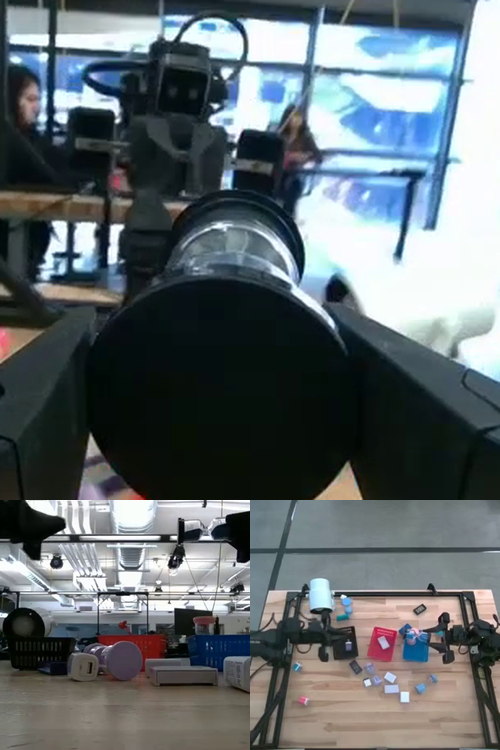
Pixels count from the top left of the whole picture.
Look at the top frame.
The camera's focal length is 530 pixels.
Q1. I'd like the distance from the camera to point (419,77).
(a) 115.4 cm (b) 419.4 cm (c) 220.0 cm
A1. b

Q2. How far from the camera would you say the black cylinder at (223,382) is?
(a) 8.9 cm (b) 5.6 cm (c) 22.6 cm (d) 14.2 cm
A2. a

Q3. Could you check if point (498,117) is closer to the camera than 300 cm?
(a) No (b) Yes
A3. a

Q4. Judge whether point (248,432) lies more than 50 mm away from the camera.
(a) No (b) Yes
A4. b

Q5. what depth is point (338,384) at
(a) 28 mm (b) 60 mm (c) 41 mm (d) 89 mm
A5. d

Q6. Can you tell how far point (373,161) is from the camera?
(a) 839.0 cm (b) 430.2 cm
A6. b

